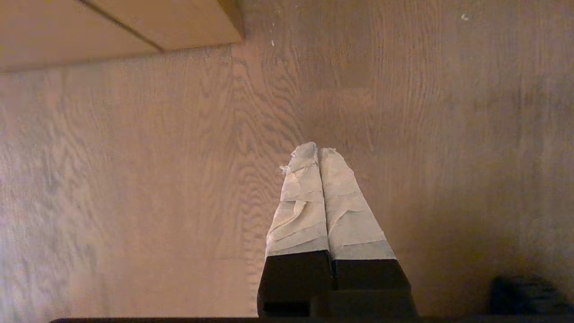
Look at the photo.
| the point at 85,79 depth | 586 millimeters. |
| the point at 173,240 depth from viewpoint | 598 millimeters. |
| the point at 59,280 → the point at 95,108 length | 381 millimeters. |
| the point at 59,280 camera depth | 625 millimeters. |
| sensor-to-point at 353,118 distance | 555 millimeters. |
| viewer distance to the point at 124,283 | 613 millimeters. |
